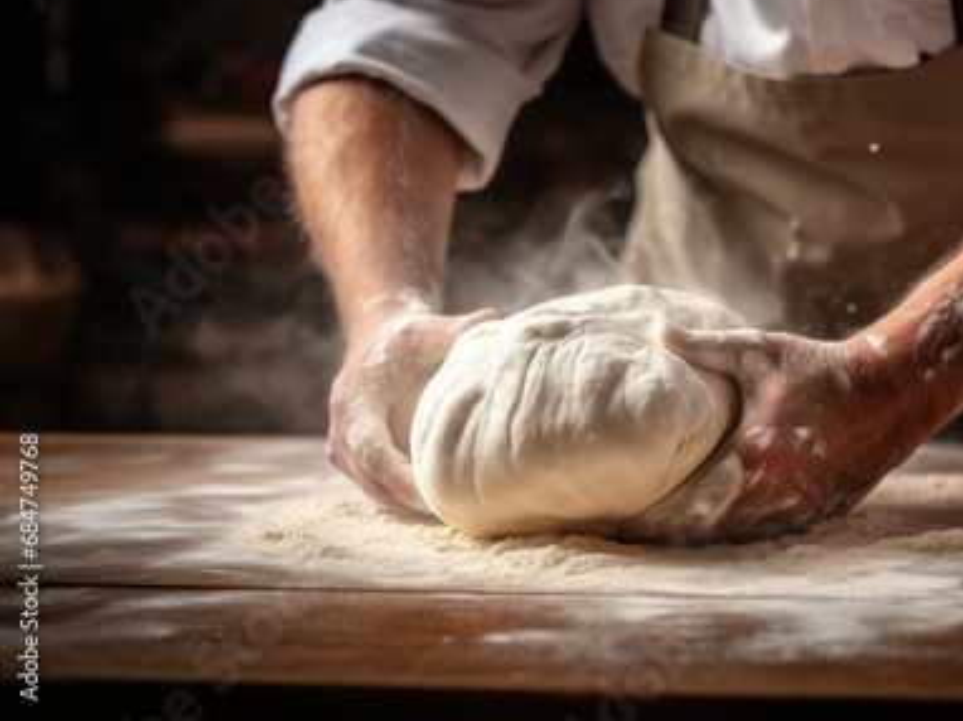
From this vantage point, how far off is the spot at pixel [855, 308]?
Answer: 142.9 cm
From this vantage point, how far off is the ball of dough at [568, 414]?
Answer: 103.8 cm
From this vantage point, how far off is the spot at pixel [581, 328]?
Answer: 109.2 cm
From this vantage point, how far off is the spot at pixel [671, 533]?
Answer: 106.5 cm
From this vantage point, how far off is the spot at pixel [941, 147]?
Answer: 137.0 cm
